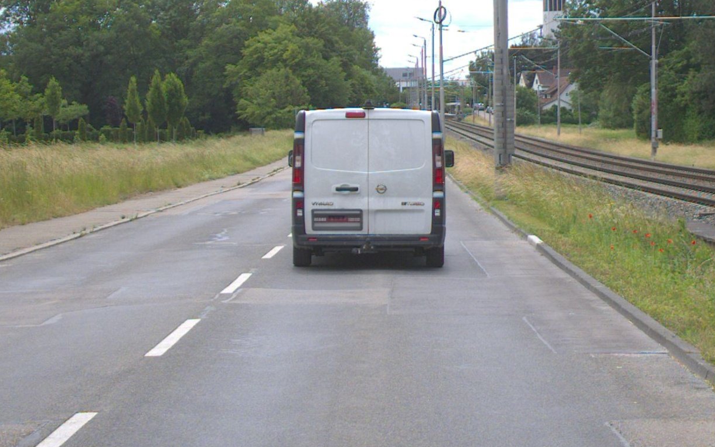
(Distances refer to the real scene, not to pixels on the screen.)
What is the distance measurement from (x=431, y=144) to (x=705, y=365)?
998 centimetres

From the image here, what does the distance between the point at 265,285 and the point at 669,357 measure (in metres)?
7.75

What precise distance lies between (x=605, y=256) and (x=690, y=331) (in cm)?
1011

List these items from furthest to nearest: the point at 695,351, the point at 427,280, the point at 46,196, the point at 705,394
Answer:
the point at 46,196
the point at 427,280
the point at 695,351
the point at 705,394

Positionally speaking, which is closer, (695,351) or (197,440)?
(197,440)

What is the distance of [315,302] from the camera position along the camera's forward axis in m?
19.2

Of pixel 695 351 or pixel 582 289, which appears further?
pixel 582 289

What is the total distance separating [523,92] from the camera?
1825 inches

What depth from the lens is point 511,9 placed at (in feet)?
152

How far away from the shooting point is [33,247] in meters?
30.7

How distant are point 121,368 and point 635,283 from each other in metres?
8.19

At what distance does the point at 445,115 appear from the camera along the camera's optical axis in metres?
23.1

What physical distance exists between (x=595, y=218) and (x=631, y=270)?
848cm

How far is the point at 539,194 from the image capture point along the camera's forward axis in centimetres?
3841

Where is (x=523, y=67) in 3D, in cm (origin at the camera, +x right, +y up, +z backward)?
(384, 361, -4652)

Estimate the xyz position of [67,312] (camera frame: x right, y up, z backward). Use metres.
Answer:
(-2.75, -0.84, -19.20)

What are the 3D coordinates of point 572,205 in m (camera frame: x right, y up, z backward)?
(3.59, 0.30, -33.54)

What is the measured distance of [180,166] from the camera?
215ft

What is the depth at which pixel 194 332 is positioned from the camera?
16.3m

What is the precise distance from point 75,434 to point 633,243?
16.3 metres

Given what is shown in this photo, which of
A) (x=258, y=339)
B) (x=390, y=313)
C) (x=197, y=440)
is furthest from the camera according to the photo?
(x=390, y=313)

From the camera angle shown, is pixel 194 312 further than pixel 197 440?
Yes

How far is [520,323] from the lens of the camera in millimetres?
17266
